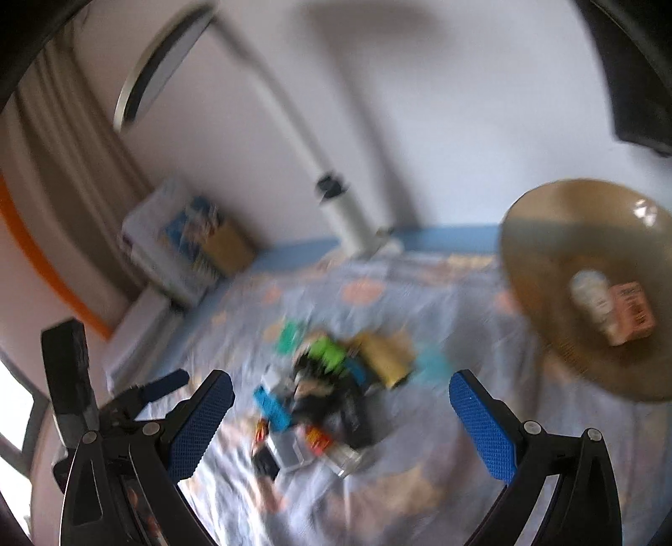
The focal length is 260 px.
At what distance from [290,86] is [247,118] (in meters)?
0.119

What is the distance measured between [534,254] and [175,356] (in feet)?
2.244

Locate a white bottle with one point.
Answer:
(592, 300)

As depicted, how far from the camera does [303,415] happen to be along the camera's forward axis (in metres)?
0.238

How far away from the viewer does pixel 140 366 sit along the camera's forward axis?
1.642 feet

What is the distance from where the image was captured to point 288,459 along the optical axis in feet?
0.698

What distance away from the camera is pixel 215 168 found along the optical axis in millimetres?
503

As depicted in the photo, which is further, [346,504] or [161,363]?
[161,363]

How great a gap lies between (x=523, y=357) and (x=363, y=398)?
0.163 m

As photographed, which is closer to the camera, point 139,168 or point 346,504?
point 346,504

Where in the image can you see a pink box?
(631, 312)

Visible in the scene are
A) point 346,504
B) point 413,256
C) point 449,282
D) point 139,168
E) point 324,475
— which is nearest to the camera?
point 346,504

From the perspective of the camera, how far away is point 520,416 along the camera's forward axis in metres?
0.157

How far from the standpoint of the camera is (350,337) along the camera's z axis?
0.305 m

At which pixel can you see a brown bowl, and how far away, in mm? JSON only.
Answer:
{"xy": [558, 261], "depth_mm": 231}

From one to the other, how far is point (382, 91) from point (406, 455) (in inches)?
16.30

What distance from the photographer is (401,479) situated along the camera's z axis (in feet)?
0.564

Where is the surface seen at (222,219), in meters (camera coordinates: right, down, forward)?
(-0.292, -0.183, 0.582)

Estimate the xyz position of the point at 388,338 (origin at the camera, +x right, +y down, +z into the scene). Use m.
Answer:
(0.055, 0.052, 0.283)

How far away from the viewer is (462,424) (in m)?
0.182
